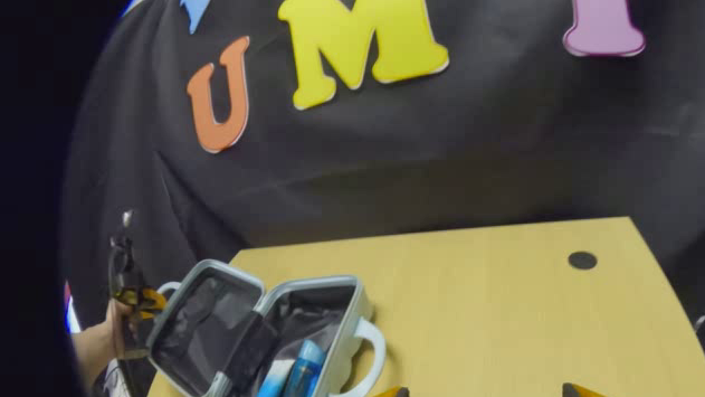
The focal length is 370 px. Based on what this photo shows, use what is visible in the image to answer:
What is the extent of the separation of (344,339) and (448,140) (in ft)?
1.422

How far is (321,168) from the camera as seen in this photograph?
0.788 m

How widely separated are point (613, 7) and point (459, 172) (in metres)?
0.463

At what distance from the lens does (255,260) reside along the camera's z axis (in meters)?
0.932

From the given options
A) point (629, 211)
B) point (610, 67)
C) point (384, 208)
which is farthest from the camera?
point (384, 208)

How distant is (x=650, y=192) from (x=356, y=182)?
0.610 m

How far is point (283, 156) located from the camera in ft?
2.684

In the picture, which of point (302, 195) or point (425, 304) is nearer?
point (425, 304)

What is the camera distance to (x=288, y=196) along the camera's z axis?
861mm

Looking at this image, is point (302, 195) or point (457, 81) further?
point (302, 195)

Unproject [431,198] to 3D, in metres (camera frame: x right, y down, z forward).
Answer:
(0.161, 0.000, 0.715)

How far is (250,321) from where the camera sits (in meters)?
0.523

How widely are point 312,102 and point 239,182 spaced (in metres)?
0.326

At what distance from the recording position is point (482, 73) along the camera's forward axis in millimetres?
556

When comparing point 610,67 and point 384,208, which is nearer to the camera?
point 610,67

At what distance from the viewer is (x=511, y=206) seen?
0.649 meters

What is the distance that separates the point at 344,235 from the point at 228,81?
53.3 centimetres

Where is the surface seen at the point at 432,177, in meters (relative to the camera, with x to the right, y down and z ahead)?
(0.157, -0.048, 0.691)

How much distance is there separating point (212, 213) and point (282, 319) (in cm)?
56.4

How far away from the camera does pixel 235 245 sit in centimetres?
103.8

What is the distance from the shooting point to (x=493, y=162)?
624 mm

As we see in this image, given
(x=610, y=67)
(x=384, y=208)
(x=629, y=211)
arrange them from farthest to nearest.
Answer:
(x=384, y=208)
(x=629, y=211)
(x=610, y=67)

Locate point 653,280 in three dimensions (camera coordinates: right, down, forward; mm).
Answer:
(448, 133, 382)
